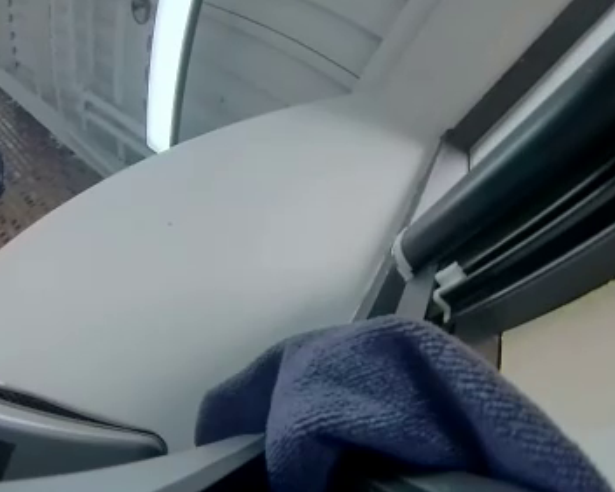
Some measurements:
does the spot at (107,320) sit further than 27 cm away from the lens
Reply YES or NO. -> NO
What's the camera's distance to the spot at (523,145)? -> Estimated at 13.3 cm.
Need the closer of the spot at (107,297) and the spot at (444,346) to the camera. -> The spot at (444,346) is the nearer one.
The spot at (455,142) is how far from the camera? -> It's 80.2 cm away.
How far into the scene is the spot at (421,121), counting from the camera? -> About 90.7 cm from the camera.
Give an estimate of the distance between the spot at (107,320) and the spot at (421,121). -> roughly 105.6 cm
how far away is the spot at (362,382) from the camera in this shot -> Roughly 6.4 cm.
